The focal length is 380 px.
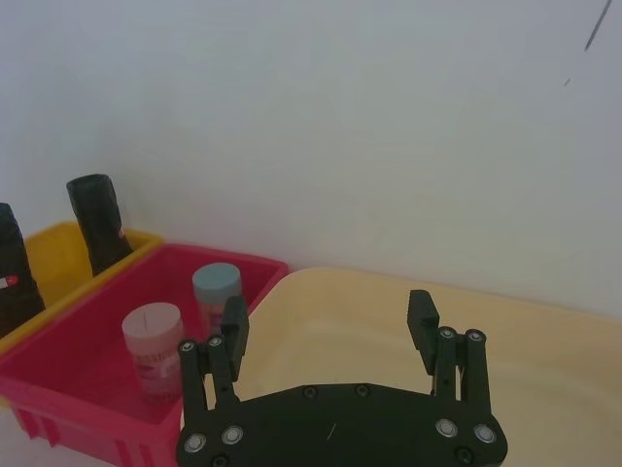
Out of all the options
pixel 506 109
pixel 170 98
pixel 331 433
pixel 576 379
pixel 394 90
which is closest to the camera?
pixel 331 433

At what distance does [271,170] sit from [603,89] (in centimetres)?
29.9

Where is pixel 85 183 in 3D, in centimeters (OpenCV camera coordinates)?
(-25.2, -5.5, 41.9)

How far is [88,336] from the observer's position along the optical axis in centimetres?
38.4

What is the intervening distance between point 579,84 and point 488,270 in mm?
177

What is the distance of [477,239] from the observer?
36.7cm

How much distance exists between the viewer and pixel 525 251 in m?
0.353

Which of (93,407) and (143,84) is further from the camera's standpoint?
(143,84)

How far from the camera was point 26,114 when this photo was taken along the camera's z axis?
528 millimetres

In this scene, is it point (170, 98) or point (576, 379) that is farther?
point (170, 98)

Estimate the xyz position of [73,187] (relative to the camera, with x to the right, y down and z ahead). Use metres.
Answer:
(-0.262, -0.050, 0.414)

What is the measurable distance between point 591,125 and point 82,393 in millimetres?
498

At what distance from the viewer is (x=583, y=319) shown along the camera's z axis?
1.147 ft

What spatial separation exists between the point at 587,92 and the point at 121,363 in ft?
1.580

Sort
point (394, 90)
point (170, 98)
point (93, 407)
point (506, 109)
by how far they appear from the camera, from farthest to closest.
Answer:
point (170, 98), point (394, 90), point (506, 109), point (93, 407)

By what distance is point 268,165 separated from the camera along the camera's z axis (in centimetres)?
42.3

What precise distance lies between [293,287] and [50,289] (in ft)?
1.115

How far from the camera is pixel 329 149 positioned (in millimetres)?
386

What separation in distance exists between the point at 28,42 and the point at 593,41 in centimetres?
59.3

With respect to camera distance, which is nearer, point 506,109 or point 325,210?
point 506,109

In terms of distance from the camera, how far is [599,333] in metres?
0.348

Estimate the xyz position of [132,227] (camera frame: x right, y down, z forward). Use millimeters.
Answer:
(-260, -8, 549)

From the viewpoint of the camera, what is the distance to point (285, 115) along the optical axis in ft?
1.273
